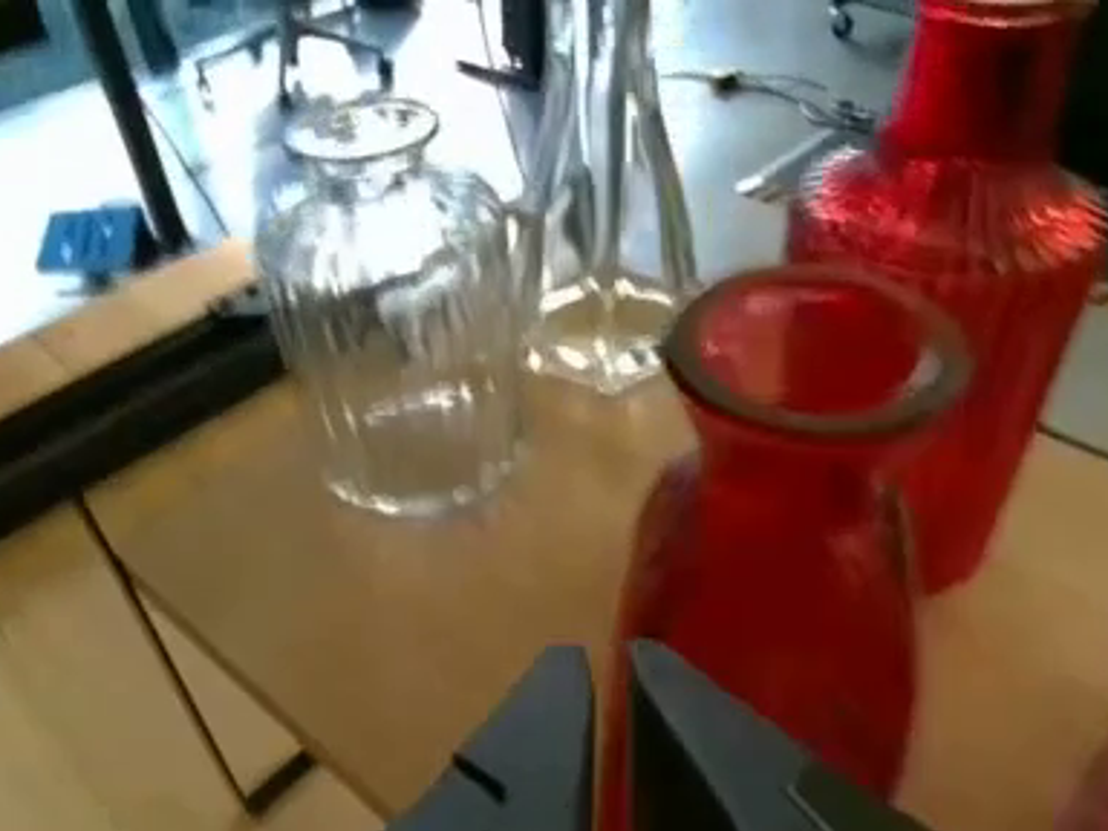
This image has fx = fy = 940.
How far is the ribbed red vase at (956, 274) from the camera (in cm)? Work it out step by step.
Actual size: about 5.7 cm
Endpoints: (791, 207), (1075, 323)
Apparent size = sqrt((1075 - 791)^2 + (323 - 207)^2) = 307 px
Distance = focal length * actual size / apparent size = 940 * 5.7 / 307 = 17.5 cm
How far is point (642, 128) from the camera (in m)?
0.25
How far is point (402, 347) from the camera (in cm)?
21.8
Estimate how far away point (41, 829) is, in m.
0.36
